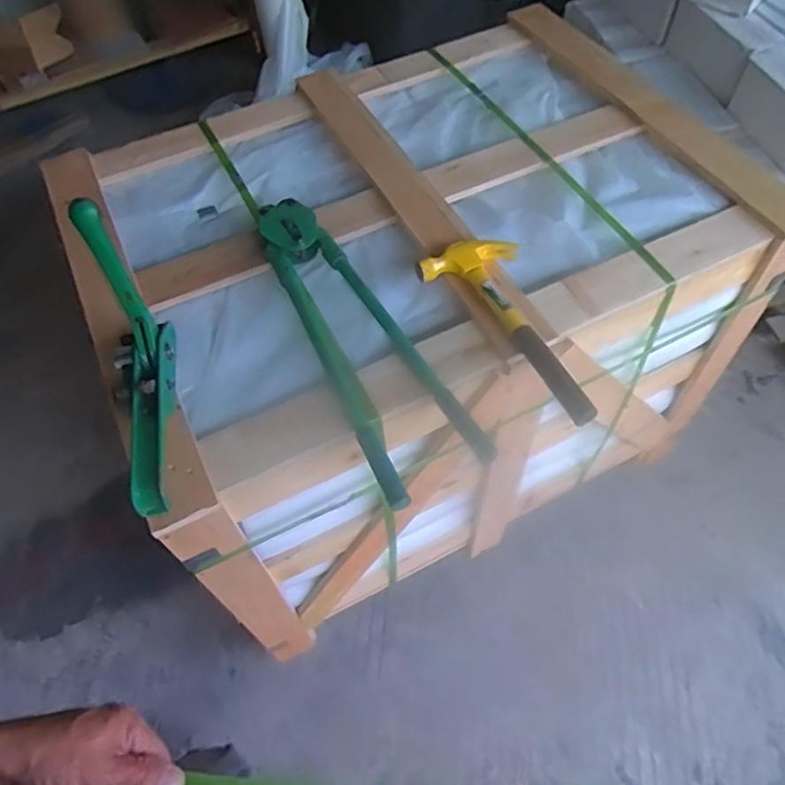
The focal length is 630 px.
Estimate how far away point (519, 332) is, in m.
0.812
